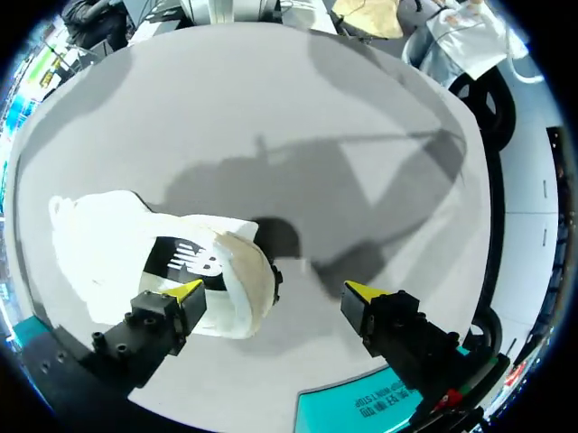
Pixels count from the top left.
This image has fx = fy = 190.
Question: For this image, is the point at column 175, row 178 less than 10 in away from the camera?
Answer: yep

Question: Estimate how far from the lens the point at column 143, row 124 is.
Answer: Estimated at 6.7 in.

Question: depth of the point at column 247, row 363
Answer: 7.8 in, roughly.

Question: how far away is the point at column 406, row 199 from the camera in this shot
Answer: Around 9.3 in.

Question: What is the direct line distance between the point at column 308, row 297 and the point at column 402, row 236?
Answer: Straight line: 6.2 in.

